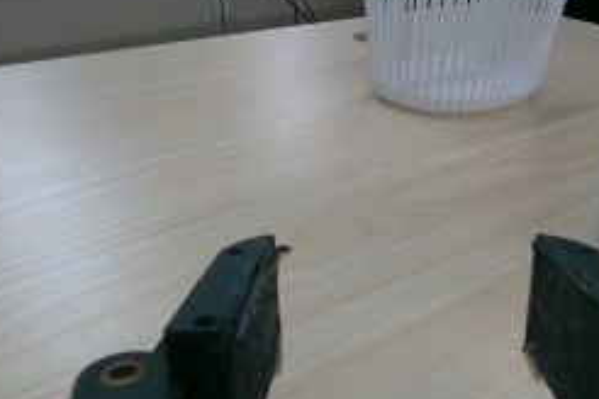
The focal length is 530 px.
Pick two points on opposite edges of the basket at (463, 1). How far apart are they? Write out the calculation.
True size ≈ 12.0 cm
Edges: (368, 27), (556, 27)
Size in pixels = 556 - 368 = 188 px
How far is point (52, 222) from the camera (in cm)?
23.0
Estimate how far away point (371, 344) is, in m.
0.177
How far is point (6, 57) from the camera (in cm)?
135.6
